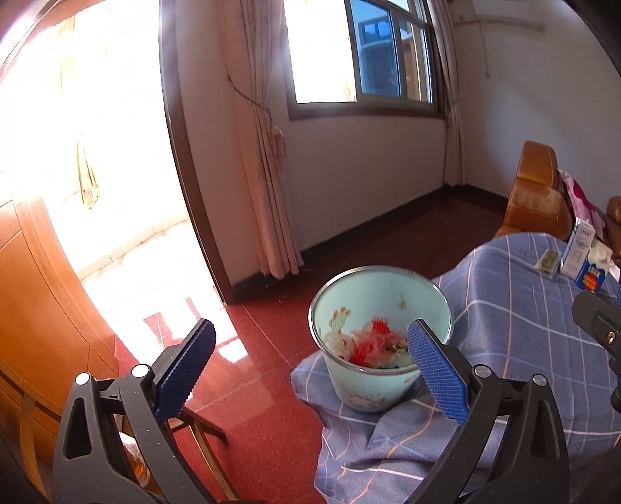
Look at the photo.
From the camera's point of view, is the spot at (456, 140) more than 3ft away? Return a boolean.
true
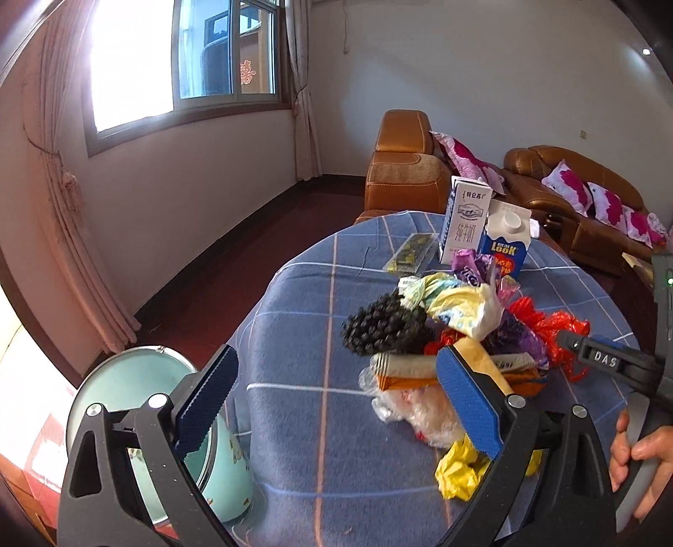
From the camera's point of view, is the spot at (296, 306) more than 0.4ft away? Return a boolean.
true
